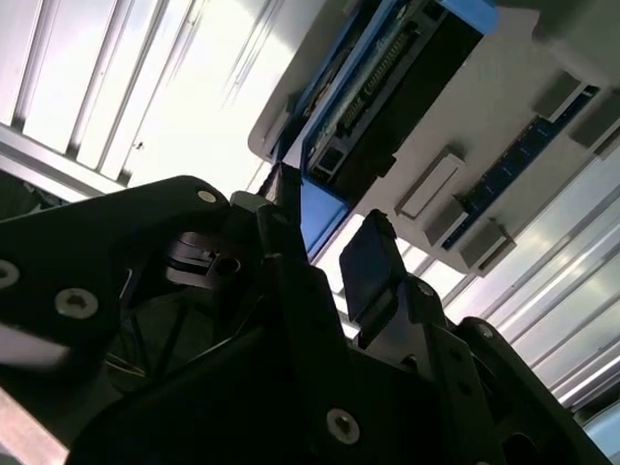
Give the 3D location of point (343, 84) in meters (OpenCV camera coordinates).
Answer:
(0.012, -0.056, 0.166)

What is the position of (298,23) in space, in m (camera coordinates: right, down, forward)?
(-0.007, -0.130, 0.272)

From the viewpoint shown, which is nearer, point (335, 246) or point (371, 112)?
point (371, 112)

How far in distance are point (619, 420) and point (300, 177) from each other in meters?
0.425

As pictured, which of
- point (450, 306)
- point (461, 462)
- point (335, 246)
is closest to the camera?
point (461, 462)

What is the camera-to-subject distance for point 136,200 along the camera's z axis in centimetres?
9.7

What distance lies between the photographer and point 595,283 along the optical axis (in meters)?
0.371

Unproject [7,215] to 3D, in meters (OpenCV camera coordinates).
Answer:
(-0.904, -0.050, 1.273)

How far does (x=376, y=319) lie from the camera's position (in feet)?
0.415

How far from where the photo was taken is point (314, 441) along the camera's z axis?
6.2cm

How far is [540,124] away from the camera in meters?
0.285

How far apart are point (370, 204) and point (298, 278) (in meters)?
0.239

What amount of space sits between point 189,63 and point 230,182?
0.286 ft

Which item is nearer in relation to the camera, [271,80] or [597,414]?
[271,80]

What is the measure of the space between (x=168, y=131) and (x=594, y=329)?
0.400 m

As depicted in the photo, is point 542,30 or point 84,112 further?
point 84,112

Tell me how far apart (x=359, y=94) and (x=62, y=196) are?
0.281 metres

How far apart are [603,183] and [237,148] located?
0.888 ft

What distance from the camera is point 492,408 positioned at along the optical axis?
0.342 feet

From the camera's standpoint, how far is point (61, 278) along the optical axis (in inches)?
2.78

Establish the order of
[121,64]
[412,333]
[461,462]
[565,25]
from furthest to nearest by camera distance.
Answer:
1. [121,64]
2. [565,25]
3. [412,333]
4. [461,462]

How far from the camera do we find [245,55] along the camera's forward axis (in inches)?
11.12

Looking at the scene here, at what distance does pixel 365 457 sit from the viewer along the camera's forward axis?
6.3cm
